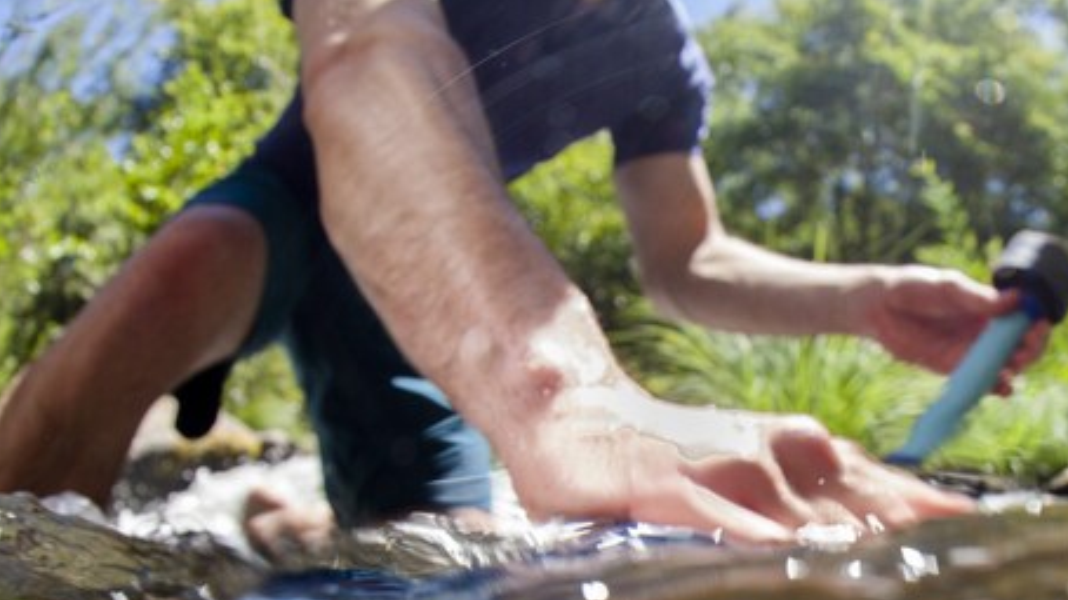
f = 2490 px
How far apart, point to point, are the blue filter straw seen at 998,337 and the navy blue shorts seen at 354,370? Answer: Approximately 0.48 metres
